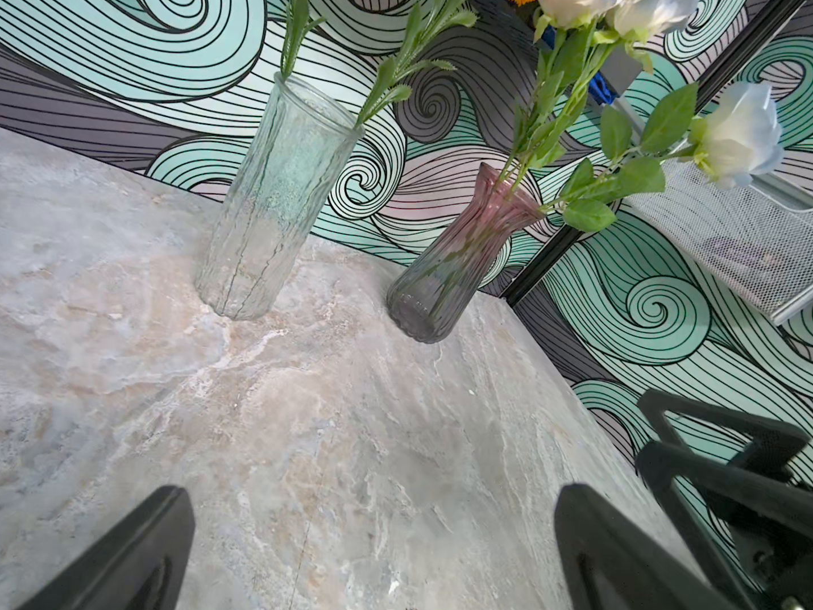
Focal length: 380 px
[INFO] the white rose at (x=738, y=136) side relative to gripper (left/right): Right
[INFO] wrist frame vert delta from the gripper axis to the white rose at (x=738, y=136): Up by 1.9 inches
